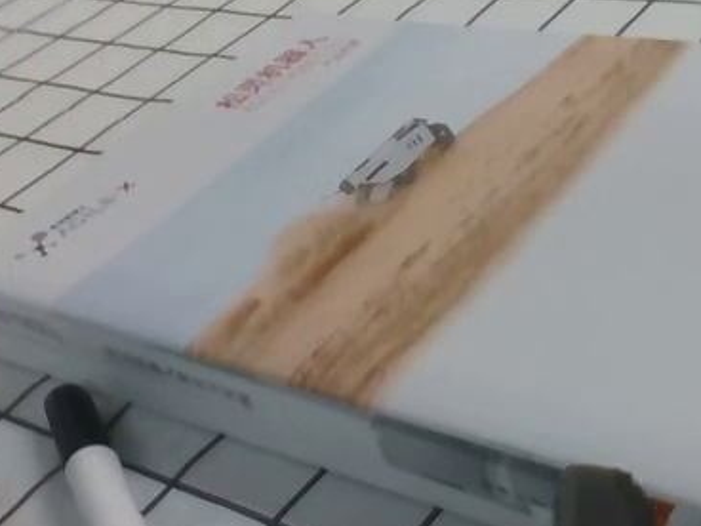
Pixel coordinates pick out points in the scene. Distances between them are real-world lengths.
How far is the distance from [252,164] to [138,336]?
96mm

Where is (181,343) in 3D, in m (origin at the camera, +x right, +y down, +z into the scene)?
(-0.048, 0.023, 0.333)

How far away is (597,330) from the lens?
0.296 metres

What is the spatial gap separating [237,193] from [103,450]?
106 mm

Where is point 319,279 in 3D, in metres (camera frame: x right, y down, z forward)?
(-0.009, 0.005, 0.344)

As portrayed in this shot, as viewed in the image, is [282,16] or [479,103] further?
[282,16]

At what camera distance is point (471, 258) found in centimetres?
33.6

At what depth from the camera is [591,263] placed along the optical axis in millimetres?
320

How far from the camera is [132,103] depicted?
574mm

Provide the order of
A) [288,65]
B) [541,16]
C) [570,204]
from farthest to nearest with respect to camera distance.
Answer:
[541,16] > [288,65] > [570,204]

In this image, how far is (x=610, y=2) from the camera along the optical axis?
0.546m

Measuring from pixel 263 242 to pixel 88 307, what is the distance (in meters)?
0.057

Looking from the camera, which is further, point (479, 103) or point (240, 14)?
point (240, 14)

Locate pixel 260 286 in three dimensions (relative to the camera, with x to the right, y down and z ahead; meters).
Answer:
(-0.027, 0.007, 0.348)

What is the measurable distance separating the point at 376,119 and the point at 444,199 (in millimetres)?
69

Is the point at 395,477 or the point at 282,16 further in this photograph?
the point at 282,16

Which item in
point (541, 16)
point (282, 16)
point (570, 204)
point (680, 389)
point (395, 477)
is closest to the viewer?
point (680, 389)

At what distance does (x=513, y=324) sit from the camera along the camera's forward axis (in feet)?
1.002

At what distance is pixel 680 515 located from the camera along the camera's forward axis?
24.7 cm

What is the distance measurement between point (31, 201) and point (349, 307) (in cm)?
23.3

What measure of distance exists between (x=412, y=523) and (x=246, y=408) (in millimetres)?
60

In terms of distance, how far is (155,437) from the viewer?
357 millimetres

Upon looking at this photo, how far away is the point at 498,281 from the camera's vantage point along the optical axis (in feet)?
1.060
